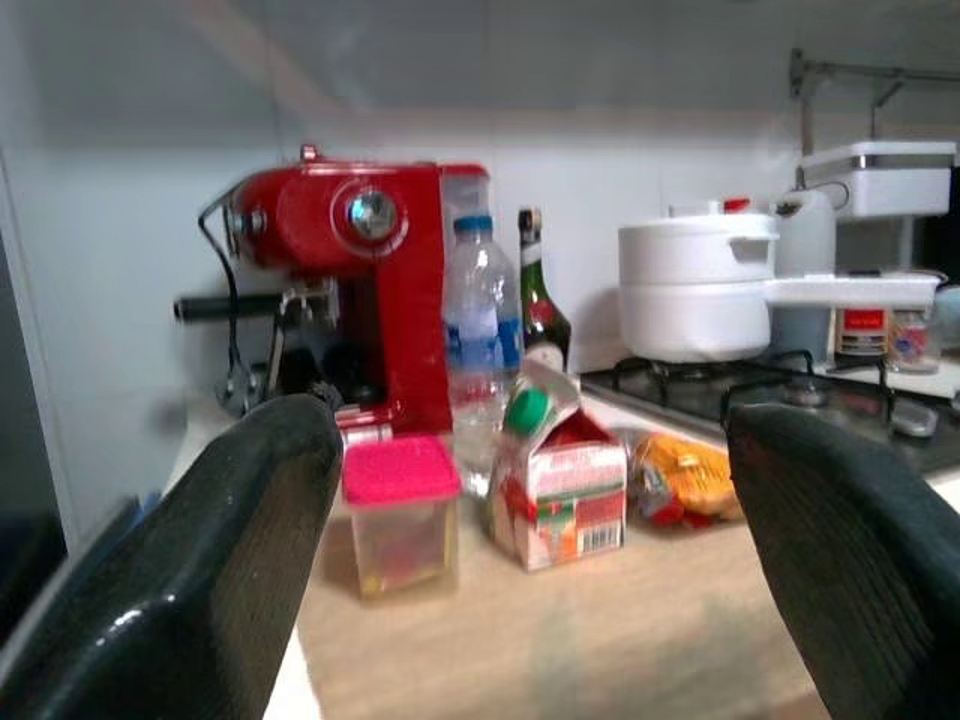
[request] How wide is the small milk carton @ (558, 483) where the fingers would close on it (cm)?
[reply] 8.2 cm
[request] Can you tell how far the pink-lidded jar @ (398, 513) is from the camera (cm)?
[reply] 32.7 cm
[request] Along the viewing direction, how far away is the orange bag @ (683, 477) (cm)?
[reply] 39.1 cm
